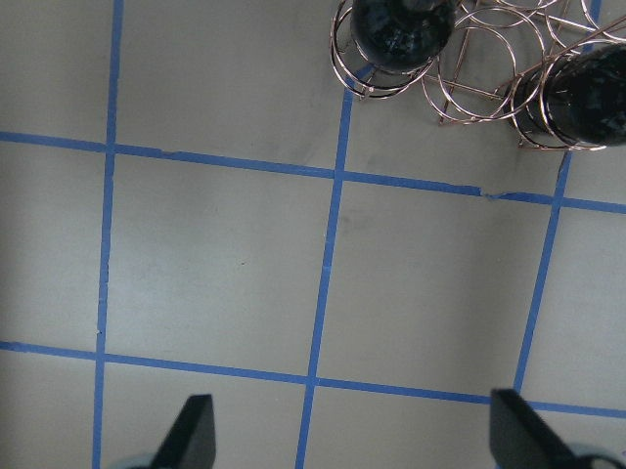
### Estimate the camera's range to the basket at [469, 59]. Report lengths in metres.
Roughly 0.462 m.

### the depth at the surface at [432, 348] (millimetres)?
Roughly 518 mm.

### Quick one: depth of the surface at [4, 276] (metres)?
Roughly 0.505 m.

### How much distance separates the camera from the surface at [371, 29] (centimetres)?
Roughly 30.4 cm.

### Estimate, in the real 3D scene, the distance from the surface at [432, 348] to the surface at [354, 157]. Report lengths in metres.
Roughly 0.235 m.

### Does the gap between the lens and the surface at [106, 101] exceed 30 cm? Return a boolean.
True

